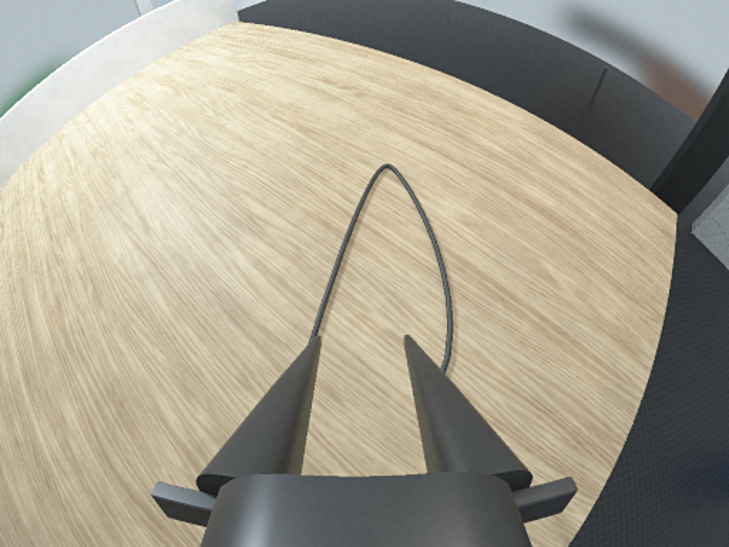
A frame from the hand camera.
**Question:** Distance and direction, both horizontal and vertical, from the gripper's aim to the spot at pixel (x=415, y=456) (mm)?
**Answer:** 37 right, then 109 down

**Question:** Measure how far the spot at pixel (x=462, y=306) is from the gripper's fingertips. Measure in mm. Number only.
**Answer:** 134

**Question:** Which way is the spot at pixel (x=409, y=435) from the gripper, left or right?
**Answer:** right

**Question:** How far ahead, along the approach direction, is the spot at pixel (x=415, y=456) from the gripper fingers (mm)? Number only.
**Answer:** 13

